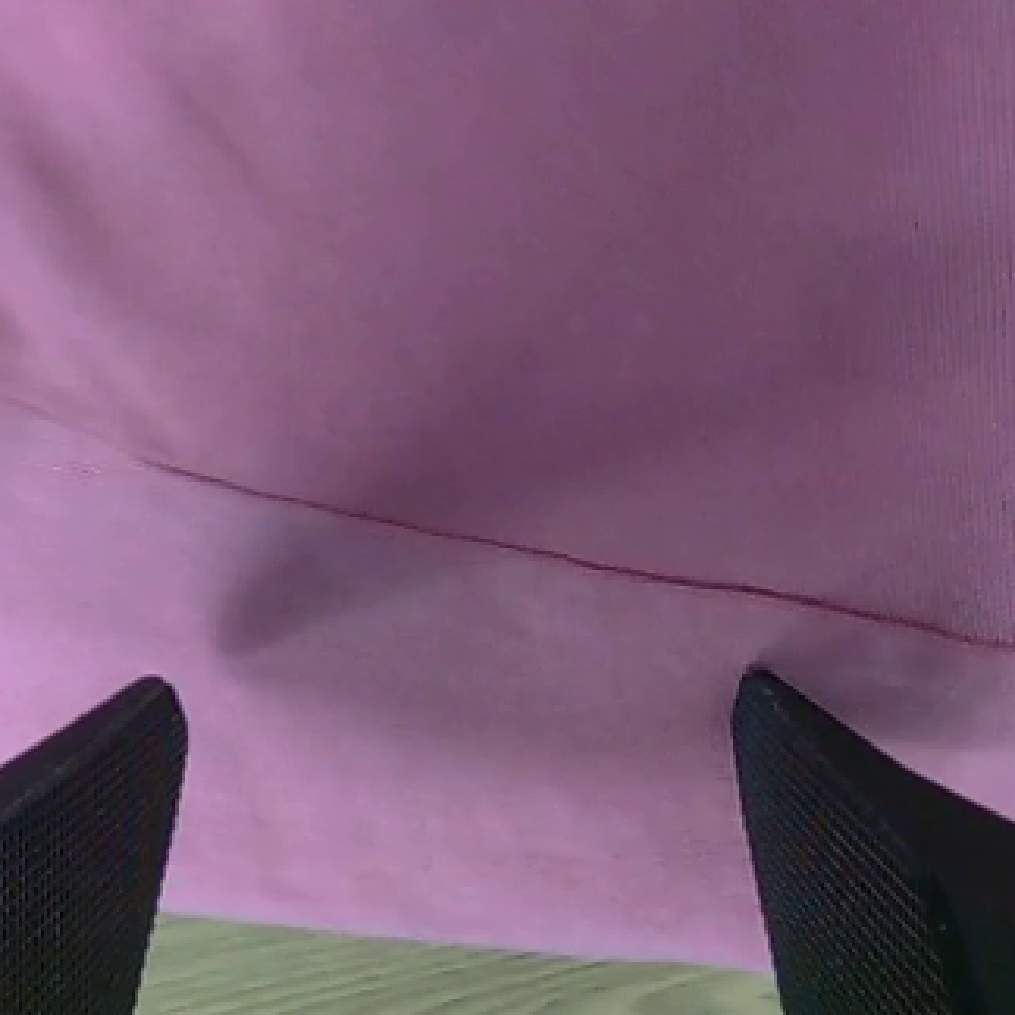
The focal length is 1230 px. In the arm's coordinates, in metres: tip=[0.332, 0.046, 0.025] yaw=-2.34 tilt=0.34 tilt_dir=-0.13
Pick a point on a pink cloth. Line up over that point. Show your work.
Pink cloth: pixel (440, 277)
Where the gripper would land: (470, 649)
Offset right in the image ≈ -0.001 m
Offset up in the image ≈ 0.051 m
Image right, in the arm's axes = (cos(yaw), sin(yaw)) = (cos(-2.34), sin(-2.34)) = (-0.696, -0.718)
Image up, in the arm's axes = (-sin(yaw), cos(yaw)) = (0.718, -0.696)
Move = offset right * image right + offset up * image up = -0.001 * (-0.696, -0.718) + 0.051 * (0.718, -0.696) = (0.037, -0.035) m
Target = tip + move = (0.332, 0.046) + (0.037, -0.035) = (0.369, 0.011) m
Length of the move = sqrt(0.037^2 + (-0.035)^2) = 0.051 m
Lined up before moving (within 0.02 m)? 0.051 >= 0.02, so no
